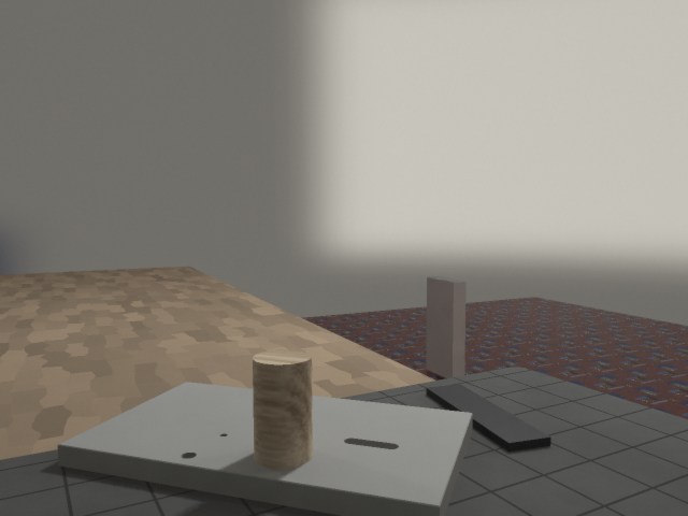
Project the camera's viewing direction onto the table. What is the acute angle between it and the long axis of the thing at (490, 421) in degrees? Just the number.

18

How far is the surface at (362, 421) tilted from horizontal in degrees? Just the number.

0

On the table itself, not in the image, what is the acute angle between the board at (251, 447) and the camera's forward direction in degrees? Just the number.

71

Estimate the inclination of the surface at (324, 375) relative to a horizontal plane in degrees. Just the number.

0

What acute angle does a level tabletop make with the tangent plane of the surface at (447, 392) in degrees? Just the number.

0

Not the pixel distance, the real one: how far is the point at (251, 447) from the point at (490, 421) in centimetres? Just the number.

15.8

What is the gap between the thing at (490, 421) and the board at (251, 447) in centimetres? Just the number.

0.4

